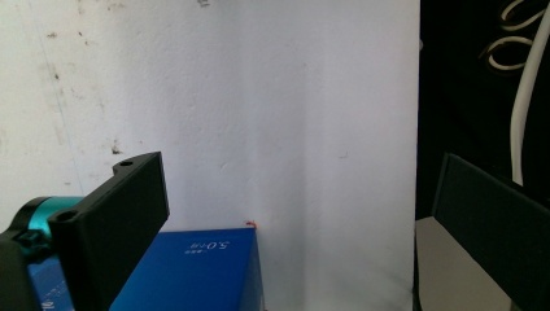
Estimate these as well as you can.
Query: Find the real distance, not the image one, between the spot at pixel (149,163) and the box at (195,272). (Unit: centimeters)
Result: ~14.0 centimeters
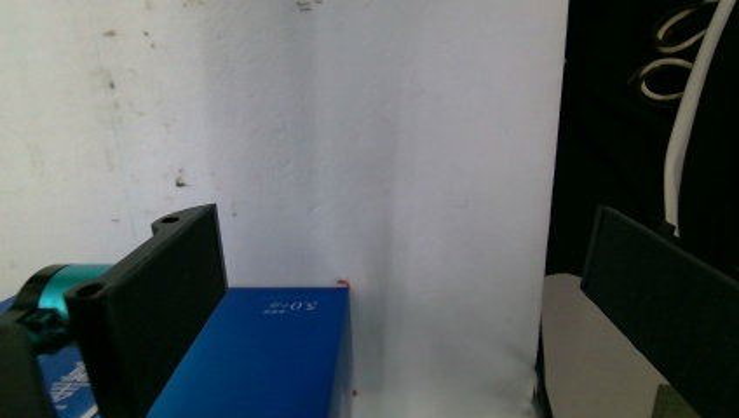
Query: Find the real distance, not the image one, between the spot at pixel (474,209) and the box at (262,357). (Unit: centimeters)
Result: ~16.5 centimeters
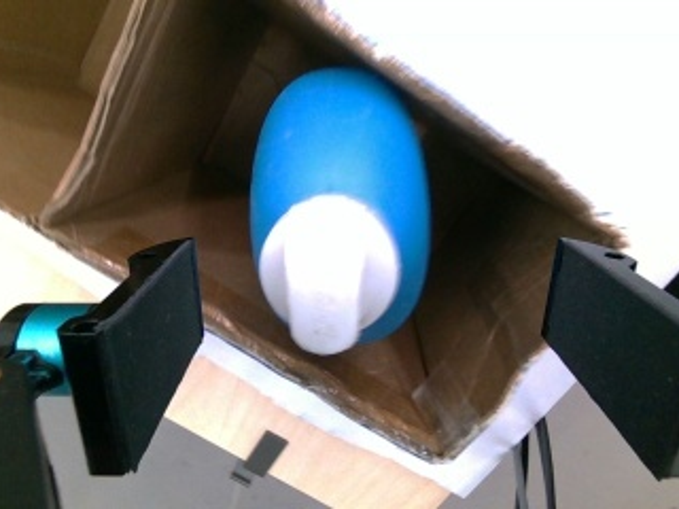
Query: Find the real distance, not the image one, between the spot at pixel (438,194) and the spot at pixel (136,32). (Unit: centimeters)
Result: ~20.6 centimeters
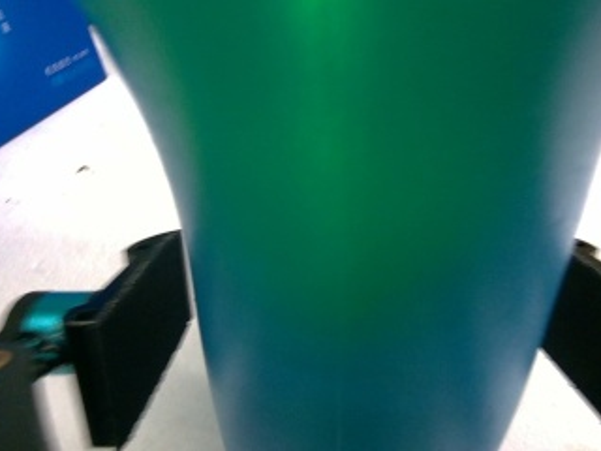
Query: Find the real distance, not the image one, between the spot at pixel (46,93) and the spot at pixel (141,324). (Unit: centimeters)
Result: ~30.7 centimeters
